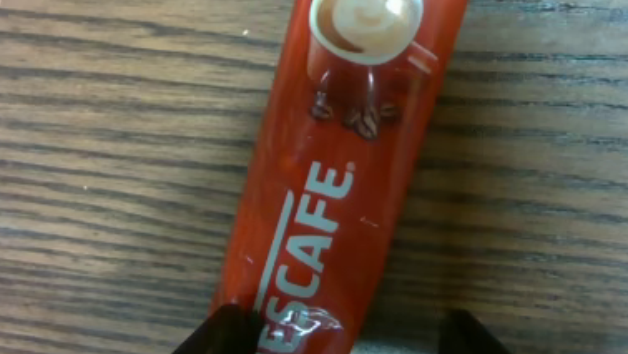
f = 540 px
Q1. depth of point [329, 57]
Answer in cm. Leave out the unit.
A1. 8.7

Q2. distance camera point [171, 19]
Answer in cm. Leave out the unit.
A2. 10.8

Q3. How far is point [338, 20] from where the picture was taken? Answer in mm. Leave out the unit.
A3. 86

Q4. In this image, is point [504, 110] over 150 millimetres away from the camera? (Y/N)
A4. N

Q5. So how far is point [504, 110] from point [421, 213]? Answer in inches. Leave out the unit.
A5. 1.0

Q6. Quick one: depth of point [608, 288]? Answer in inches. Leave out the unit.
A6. 3.8

